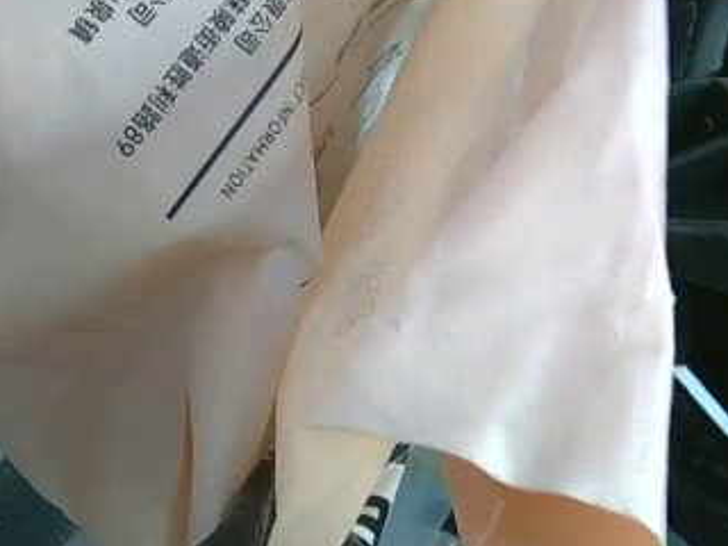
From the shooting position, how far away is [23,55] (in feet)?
0.454

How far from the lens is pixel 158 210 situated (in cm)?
14.1

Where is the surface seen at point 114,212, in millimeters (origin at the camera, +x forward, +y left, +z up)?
(141, 39, 9)

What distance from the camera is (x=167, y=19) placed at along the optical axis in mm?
144

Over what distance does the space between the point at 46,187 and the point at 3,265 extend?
0.017 metres

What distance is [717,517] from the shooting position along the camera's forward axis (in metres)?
0.213

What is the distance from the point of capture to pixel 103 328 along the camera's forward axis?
15.5cm

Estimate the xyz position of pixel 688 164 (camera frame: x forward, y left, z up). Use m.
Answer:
(0.207, -0.073, 0.024)

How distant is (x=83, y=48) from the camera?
0.141 meters

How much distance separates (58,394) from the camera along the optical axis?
0.540ft

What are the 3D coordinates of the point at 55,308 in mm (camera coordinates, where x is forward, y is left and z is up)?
(150, 53, -6)

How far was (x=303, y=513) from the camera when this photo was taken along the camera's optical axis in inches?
4.02

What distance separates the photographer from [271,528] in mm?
104
